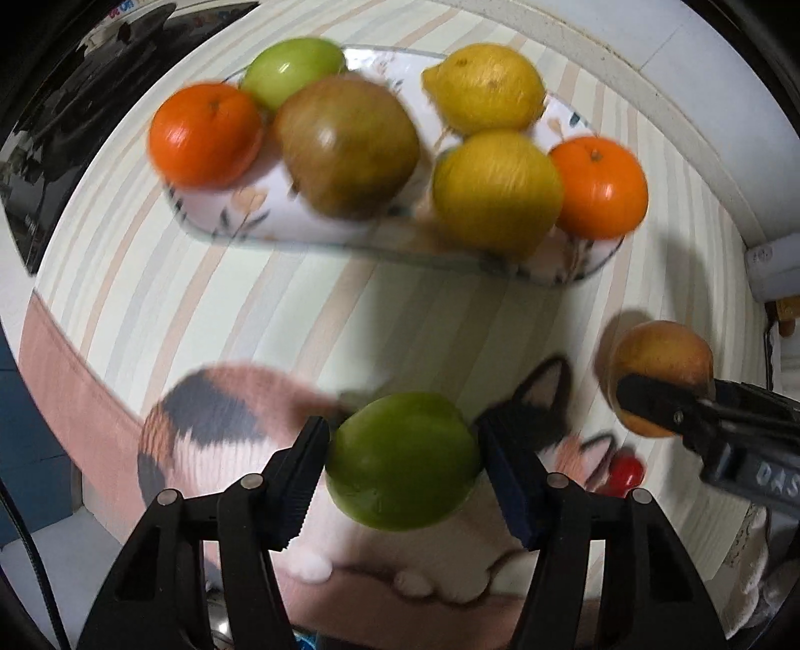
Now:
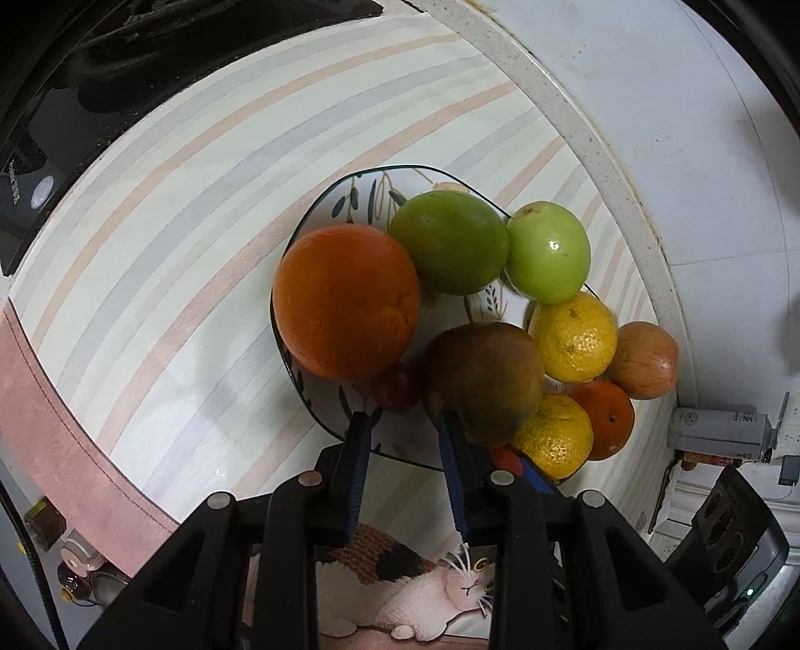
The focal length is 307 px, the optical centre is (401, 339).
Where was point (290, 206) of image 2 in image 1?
hidden
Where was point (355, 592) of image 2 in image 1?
hidden
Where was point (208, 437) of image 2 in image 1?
[143, 306]
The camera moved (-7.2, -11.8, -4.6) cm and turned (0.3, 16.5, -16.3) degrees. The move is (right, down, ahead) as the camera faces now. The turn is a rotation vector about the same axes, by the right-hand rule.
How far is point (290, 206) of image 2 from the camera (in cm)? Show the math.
Match in image 1: hidden, so can't triangulate
Depth ≈ 15.1 cm
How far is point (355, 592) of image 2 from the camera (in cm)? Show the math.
Match in image 1: hidden, so can't triangulate
Depth ≈ 15.9 cm
